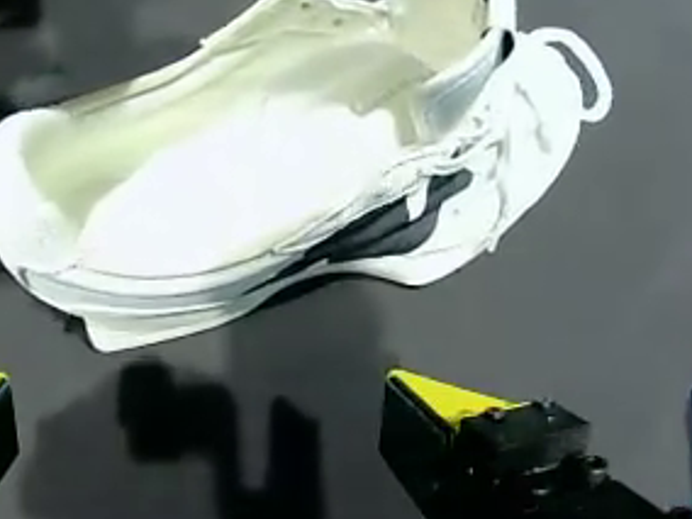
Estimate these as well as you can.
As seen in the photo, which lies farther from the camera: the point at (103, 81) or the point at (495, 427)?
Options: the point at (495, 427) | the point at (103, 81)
the point at (103, 81)

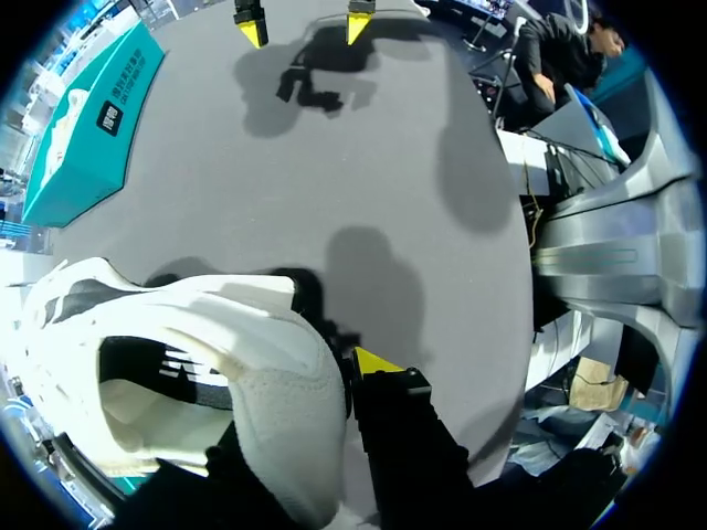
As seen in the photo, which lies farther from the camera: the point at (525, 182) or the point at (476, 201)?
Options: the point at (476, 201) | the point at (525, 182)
the point at (525, 182)

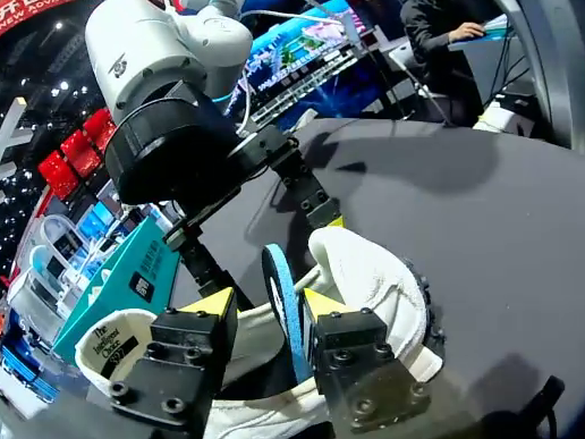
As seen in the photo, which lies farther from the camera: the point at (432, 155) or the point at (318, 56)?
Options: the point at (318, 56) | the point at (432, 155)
the point at (318, 56)

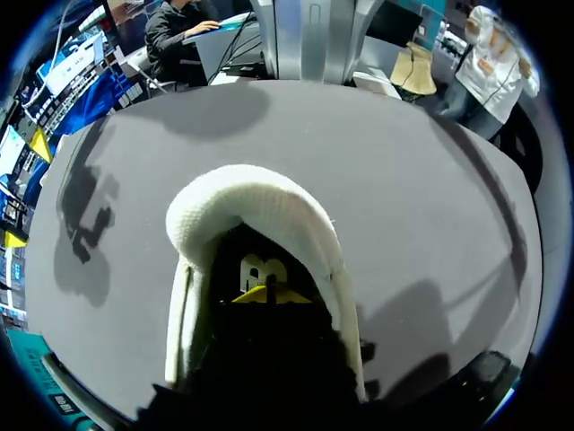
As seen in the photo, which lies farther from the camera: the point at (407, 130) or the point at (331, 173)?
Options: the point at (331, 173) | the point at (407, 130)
the point at (407, 130)

